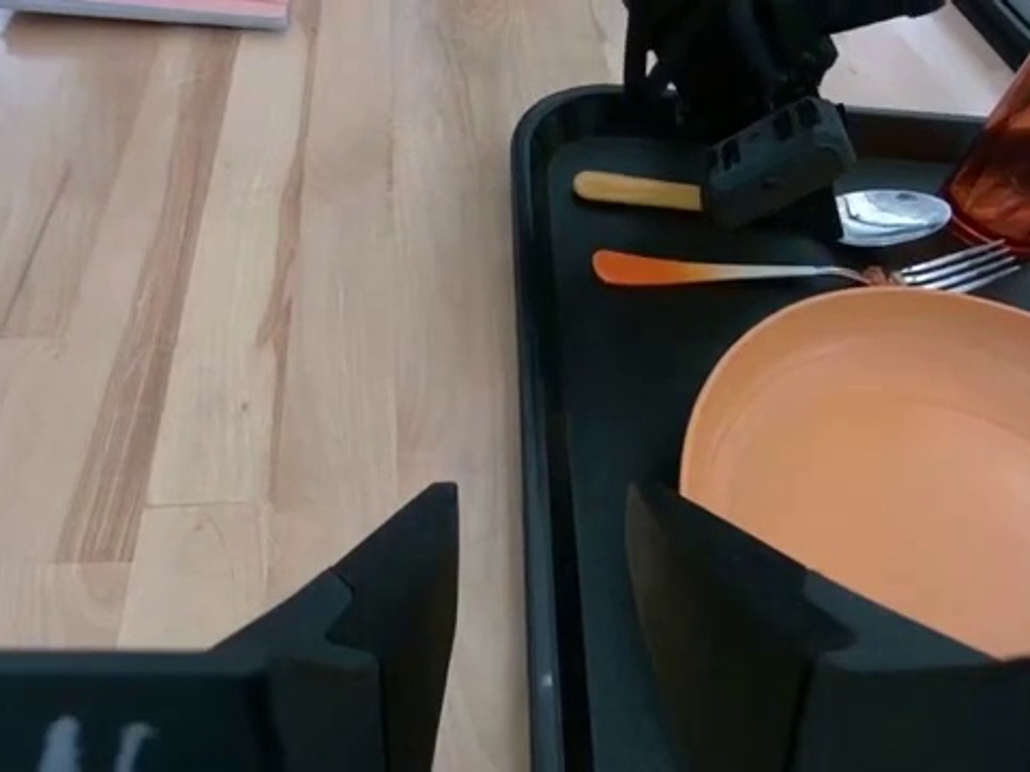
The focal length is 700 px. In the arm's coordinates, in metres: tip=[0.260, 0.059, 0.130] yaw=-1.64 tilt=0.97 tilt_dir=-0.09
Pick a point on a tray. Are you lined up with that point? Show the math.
Tray: at (621, 346)
Spot straight below the gripper: (494, 697)
Offset right in the image ≈ 0.059 m
Offset up in the image ≈ 0.147 m
Image right, in the arm's axes = (cos(yaw), sin(yaw)) = (cos(-1.64), sin(-1.64)) = (-0.069, -0.998)
Image up, in the arm's axes = (-sin(yaw), cos(yaw)) = (0.998, -0.069)
Move = offset right × image right + offset up × image up = 0.059 × (-0.069, -0.998) + 0.147 × (0.998, -0.069) = (0.143, -0.069) m
Target = tip + move = (0.260, 0.059) + (0.143, -0.069) = (0.403, -0.010) m
Distance to move = √(0.143² + (-0.069)²) = 0.159 m
Lined up (within 0.02 m)? 0.159 ≥ 0.02, so no
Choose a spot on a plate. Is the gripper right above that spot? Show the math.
Plate: at (921, 440)
Spot straight below the gripper: (494, 697)
Offset right in the image ≈ 0.182 m
Offset up in the image ≈ 0.103 m
Image right, in the arm's axes = (cos(yaw), sin(yaw)) = (cos(-1.64), sin(-1.64)) = (-0.069, -0.998)
Image up, in the arm's axes = (-sin(yaw), cos(yaw)) = (0.998, -0.069)
Move = offset right × image right + offset up × image up = 0.182 × (-0.069, -0.998) + 0.103 × (0.998, -0.069) = (0.090, -0.189) m
Target = tip + move = (0.260, 0.059) + (0.090, -0.189) = (0.350, -0.130) m
Distance to move = √(0.090² + (-0.189)²) = 0.209 m
Lined up (within 0.02 m)? 0.209 ≥ 0.02, so no
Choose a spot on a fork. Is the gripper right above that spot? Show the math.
Fork: at (958, 271)
Spot straight below the gripper: (494, 697)
Offset right in the image ≈ 0.243 m
Offset up in the image ≈ 0.208 m
Image right, in the arm's axes = (cos(yaw), sin(yaw)) = (cos(-1.64), sin(-1.64)) = (-0.069, -0.998)
Image up, in the arm's axes = (-sin(yaw), cos(yaw)) = (0.998, -0.069)
Move = offset right × image right + offset up × image up = 0.243 × (-0.069, -0.998) + 0.208 × (0.998, -0.069) = (0.191, -0.257) m
Target = tip + move = (0.260, 0.059) + (0.191, -0.257) = (0.451, -0.198) m
Distance to move = √(0.191² + (-0.257)²) = 0.320 m
Lined up (within 0.02 m)? 0.320 ≥ 0.02, so no
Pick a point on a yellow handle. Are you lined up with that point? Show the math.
Yellow handle: at (601, 185)
Spot straight below the gripper: (494, 697)
Offset right in the image ≈ 0.059 m
Offset up in the image ≈ 0.249 m
Image right, in the arm's axes = (cos(yaw), sin(yaw)) = (cos(-1.64), sin(-1.64)) = (-0.069, -0.998)
Image up, in the arm's axes = (-sin(yaw), cos(yaw)) = (0.998, -0.069)
Move = offset right × image right + offset up × image up = 0.059 × (-0.069, -0.998) + 0.249 × (0.998, -0.069) = (0.244, -0.076) m
Target = tip + move = (0.260, 0.059) + (0.244, -0.076) = (0.504, -0.017) m
Distance to move = √(0.244² + (-0.076)²) = 0.256 m
Lined up (within 0.02 m)? 0.256 ≥ 0.02, so no
